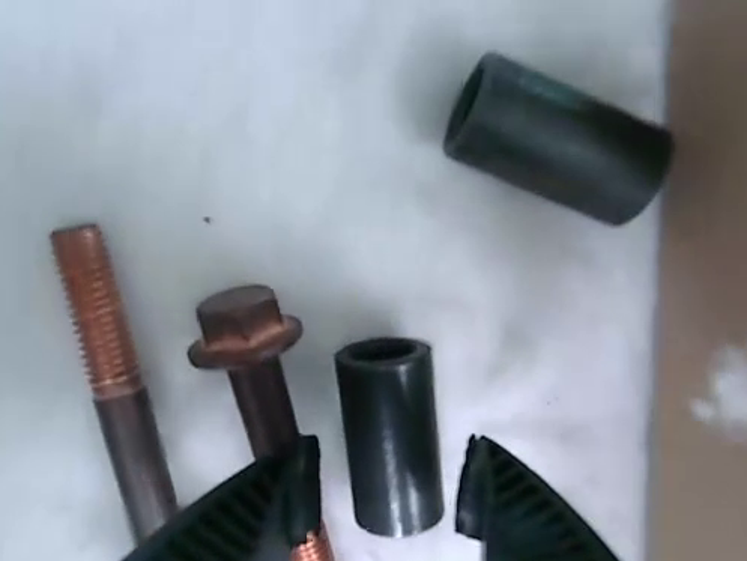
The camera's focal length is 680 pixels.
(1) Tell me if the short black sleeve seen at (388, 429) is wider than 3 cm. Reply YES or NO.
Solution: NO
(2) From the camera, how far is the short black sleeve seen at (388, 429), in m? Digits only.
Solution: 0.120
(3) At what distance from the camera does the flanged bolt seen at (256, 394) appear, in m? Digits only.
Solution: 0.121
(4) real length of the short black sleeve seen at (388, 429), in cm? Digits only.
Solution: 3.7
